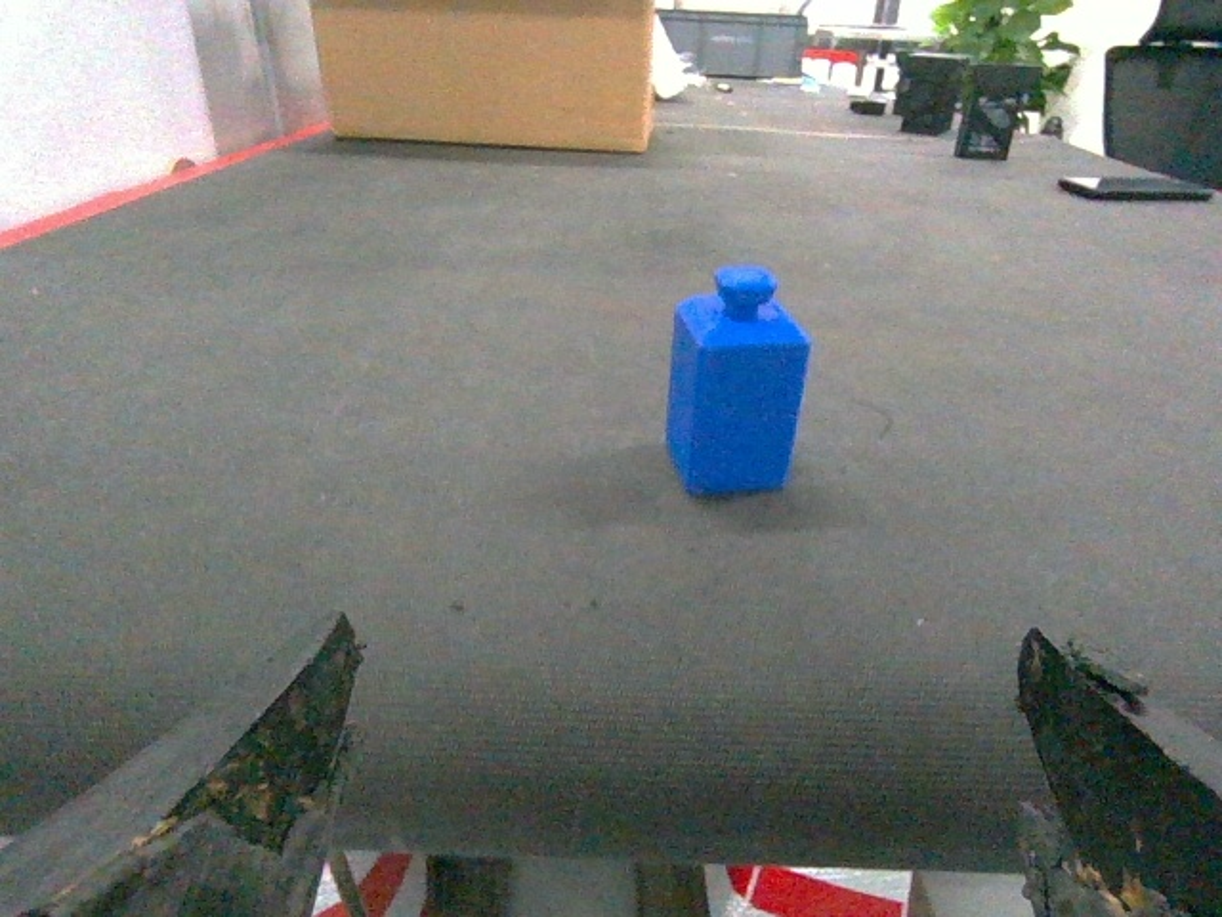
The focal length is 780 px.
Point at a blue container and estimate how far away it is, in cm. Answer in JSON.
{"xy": [739, 354], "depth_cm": 30.1}
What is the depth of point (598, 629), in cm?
26.5
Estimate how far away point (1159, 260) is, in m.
0.72
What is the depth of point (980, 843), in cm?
24.3
